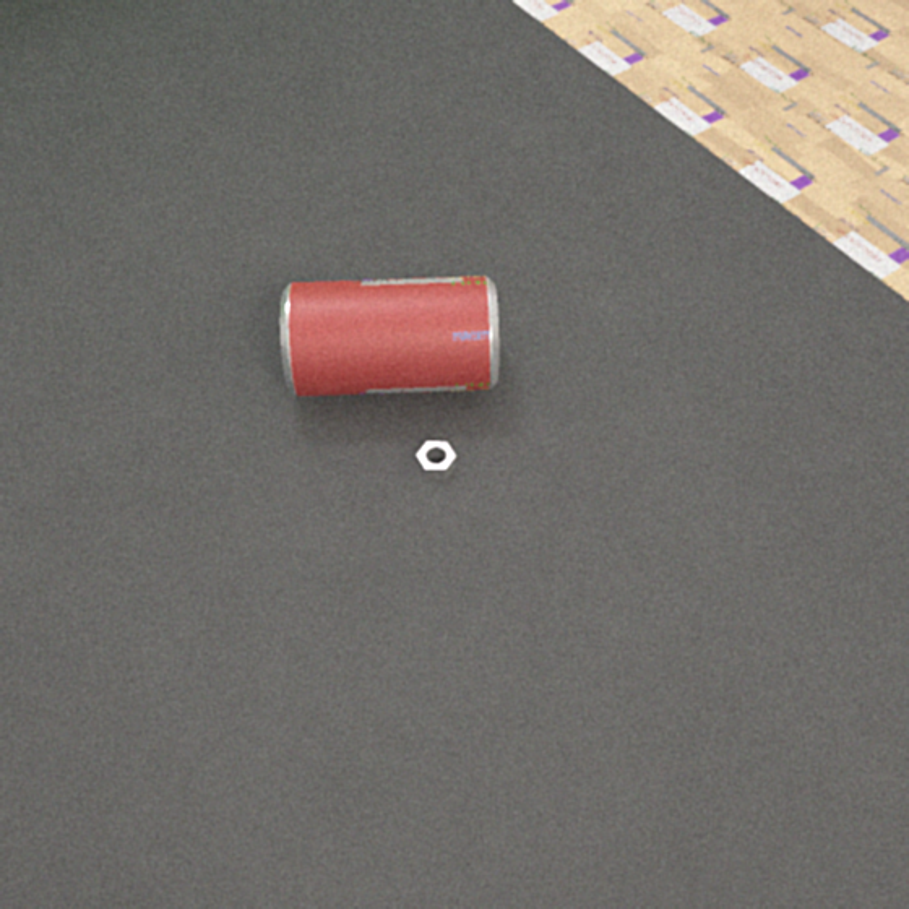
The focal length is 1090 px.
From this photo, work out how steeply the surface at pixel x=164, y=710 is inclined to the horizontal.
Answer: 0 degrees
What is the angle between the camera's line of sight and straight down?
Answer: 36 degrees
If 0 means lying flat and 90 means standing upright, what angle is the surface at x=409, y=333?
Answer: 40 degrees
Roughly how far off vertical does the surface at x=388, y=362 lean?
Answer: 21 degrees
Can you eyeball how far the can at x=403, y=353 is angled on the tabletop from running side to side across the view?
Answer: 3 degrees
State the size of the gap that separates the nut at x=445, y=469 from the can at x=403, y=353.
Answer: 3.2 centimetres
